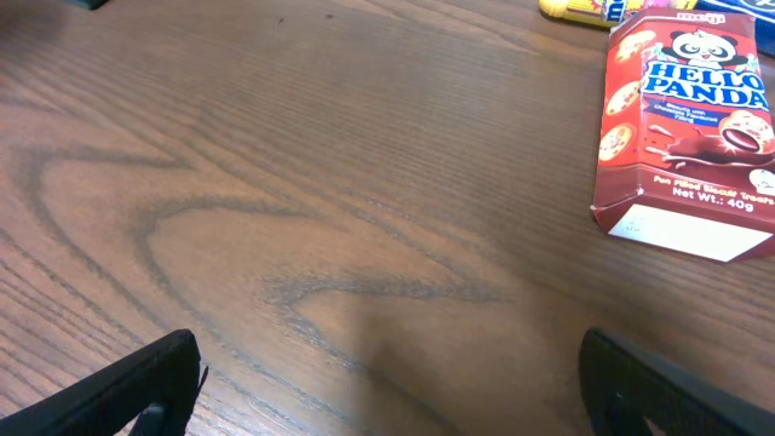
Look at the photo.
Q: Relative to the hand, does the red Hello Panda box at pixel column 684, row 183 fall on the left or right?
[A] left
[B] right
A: [B] right
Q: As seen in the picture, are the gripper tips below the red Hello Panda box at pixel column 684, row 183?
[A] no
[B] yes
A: [B] yes
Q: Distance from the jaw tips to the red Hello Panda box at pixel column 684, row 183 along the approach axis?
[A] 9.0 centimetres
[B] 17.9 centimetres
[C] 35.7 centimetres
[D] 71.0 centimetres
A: [A] 9.0 centimetres
